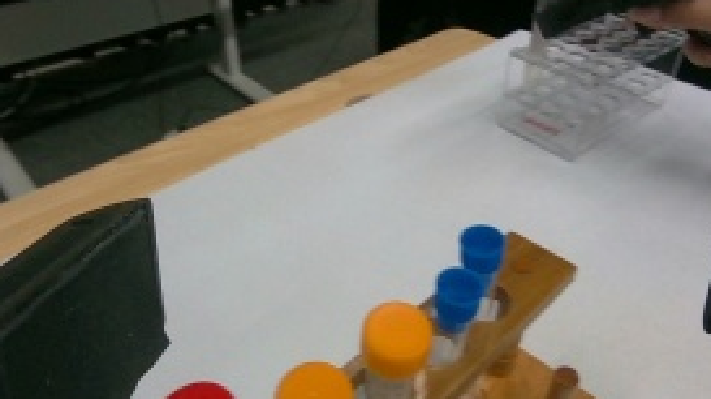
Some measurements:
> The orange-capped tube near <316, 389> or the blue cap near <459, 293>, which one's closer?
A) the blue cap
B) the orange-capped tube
B)
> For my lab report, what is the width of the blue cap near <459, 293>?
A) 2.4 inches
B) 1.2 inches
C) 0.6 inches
C)
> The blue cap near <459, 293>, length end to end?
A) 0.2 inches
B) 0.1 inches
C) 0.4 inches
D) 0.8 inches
D)
